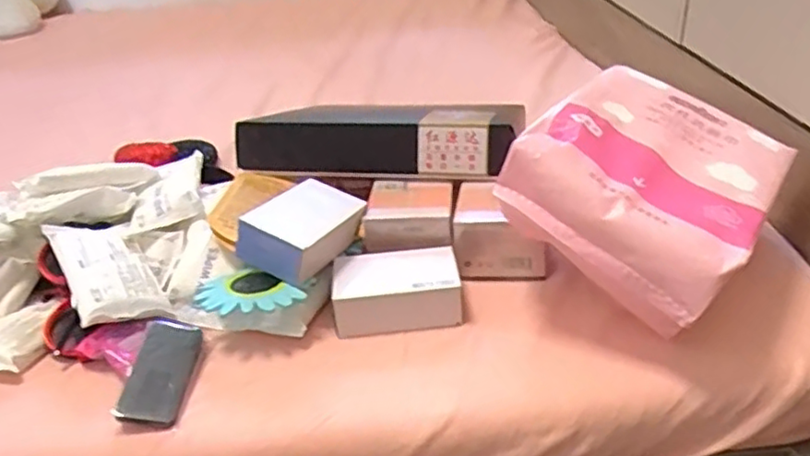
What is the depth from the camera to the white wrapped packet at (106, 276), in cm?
51.1
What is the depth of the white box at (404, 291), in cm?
51.3
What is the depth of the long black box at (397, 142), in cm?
60.1
